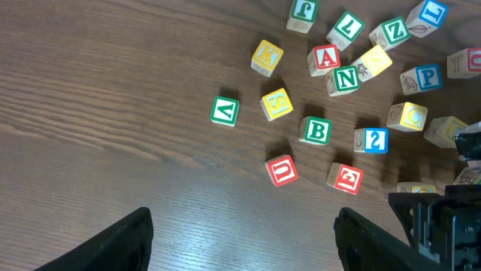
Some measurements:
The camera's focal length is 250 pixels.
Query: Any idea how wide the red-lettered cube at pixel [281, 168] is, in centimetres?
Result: 3.2 centimetres
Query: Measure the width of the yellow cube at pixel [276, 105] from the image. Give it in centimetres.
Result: 3.4 centimetres
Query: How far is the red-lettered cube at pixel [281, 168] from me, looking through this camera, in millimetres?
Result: 294 millimetres
